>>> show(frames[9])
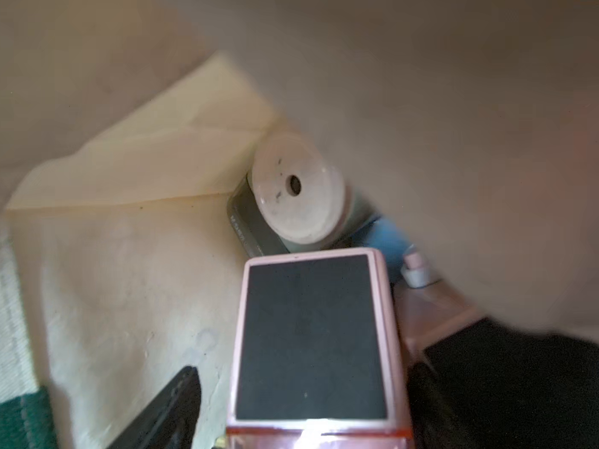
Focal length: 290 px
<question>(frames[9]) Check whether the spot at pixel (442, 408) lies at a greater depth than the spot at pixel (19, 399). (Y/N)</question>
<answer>N</answer>
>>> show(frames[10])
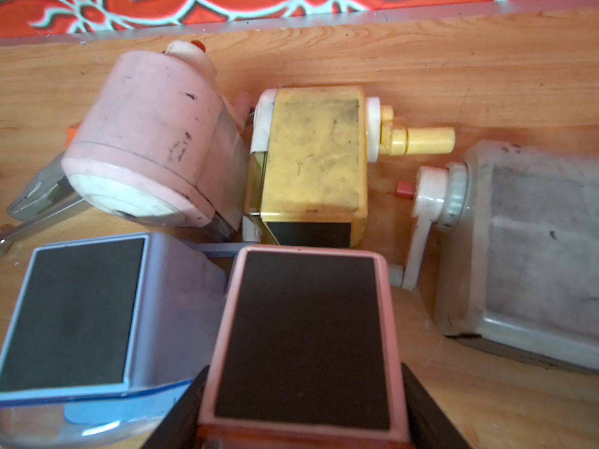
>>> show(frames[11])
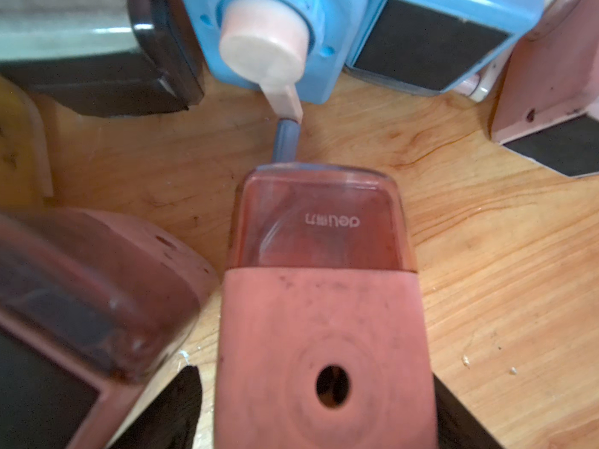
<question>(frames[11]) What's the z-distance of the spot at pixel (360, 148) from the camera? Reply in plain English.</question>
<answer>The z-distance from the camera to the spot at pixel (360, 148) is 5.7 inches.</answer>
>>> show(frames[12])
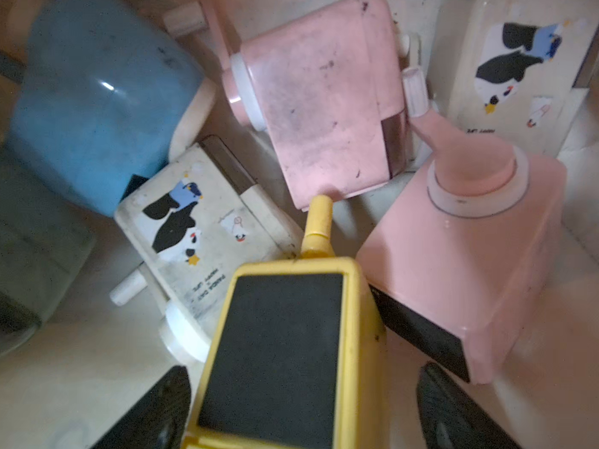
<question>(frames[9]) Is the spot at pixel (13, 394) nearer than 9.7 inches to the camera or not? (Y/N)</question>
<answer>Y</answer>
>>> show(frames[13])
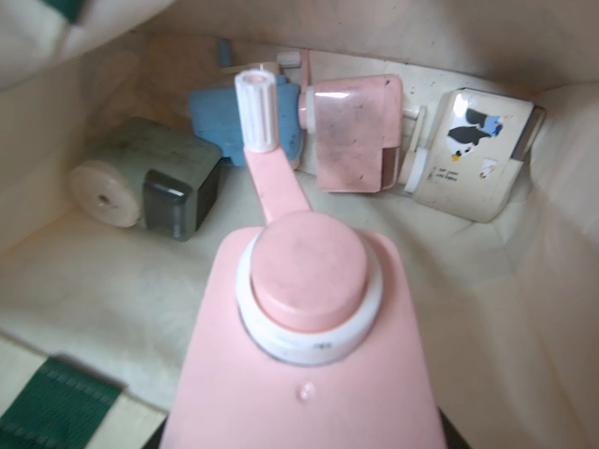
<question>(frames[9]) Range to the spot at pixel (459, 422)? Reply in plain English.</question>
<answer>The range from the camera to the spot at pixel (459, 422) is 2.8 inches.</answer>
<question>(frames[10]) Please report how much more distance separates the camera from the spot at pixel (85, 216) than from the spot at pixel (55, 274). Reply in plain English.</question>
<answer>The depth of the spot at pixel (85, 216) exceeds that of the spot at pixel (55, 274) by 3.9 inches.</answer>
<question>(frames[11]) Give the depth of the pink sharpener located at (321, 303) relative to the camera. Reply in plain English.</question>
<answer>The pink sharpener located at (321, 303) has a depth from the camera of 2.7 inches.</answer>
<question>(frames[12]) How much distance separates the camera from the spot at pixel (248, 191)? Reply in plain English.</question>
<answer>The distance from the camera to the spot at pixel (248, 191) comes out to 5.4 inches.</answer>
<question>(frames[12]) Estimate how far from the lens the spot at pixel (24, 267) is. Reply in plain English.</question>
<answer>In camera coordinates, the spot at pixel (24, 267) has a depth of 4.4 inches.</answer>
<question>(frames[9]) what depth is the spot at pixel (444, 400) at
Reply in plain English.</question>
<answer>The spot at pixel (444, 400) is at a depth of 3.0 inches.</answer>
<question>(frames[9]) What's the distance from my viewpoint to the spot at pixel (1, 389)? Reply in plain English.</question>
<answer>Relative to the camera, the spot at pixel (1, 389) sits at a depth of 4.0 inches.</answer>
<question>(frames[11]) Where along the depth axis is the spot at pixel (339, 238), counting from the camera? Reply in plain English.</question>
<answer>The camera is separated from the spot at pixel (339, 238) by 2.9 inches.</answer>
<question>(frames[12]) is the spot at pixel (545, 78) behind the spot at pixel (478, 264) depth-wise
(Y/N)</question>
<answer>Y</answer>
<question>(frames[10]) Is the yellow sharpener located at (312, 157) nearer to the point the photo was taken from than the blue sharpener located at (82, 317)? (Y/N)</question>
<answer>N</answer>
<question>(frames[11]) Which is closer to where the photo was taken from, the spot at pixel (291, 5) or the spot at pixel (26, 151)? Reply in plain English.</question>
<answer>Of the spot at pixel (291, 5) and the spot at pixel (26, 151), the shallower in depth is the spot at pixel (291, 5).</answer>
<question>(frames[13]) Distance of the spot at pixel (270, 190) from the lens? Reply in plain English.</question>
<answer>The spot at pixel (270, 190) appears at a camera distance of 3.8 inches.</answer>
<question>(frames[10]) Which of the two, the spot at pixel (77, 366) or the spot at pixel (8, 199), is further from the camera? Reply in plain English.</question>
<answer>Given the spot at pixel (77, 366) and the spot at pixel (8, 199), the farther one from the lens is the spot at pixel (8, 199).</answer>
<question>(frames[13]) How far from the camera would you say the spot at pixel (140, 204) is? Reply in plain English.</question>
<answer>The spot at pixel (140, 204) has a depth from the camera of 7.6 inches.</answer>
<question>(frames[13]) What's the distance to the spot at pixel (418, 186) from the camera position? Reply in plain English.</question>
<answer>The range from the camera to the spot at pixel (418, 186) is 8.4 inches.</answer>
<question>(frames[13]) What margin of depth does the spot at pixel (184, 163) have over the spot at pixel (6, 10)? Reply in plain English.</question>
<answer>The distance from the camera to the spot at pixel (184, 163) minus the distance to the spot at pixel (6, 10) comes out to 5.1 inches.</answer>
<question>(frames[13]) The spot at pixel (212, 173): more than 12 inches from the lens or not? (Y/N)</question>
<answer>N</answer>
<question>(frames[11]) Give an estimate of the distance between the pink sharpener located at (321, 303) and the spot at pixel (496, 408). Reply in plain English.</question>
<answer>The direct distance between the pink sharpener located at (321, 303) and the spot at pixel (496, 408) works out to 5.7 inches.</answer>
